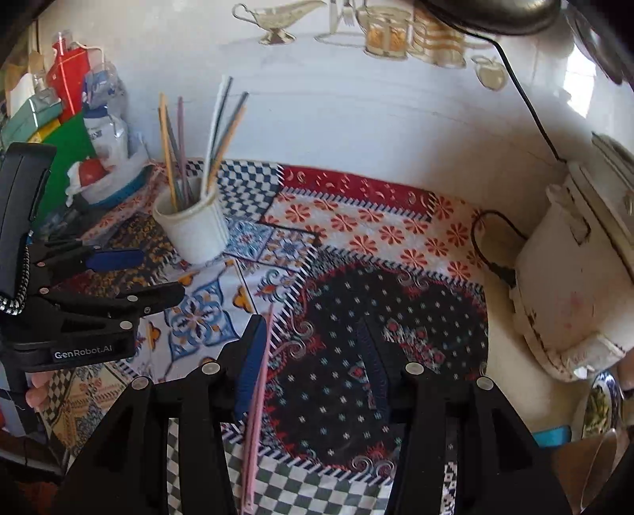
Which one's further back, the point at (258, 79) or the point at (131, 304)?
the point at (258, 79)

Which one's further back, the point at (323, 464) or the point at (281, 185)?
the point at (281, 185)

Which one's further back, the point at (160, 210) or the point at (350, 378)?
the point at (160, 210)

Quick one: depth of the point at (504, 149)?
236 mm

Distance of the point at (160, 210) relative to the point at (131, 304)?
204 mm

